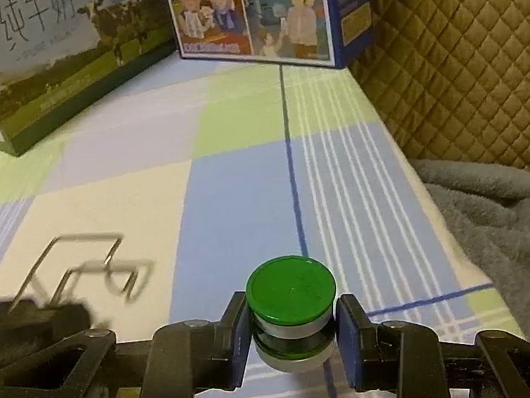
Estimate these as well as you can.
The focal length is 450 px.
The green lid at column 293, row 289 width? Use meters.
0.03 meters
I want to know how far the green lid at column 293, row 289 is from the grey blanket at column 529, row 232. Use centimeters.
51 centimeters
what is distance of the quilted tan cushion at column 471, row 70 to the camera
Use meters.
0.56 meters
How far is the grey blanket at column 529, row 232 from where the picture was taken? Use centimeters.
54 centimeters
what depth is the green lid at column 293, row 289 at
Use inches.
5 inches
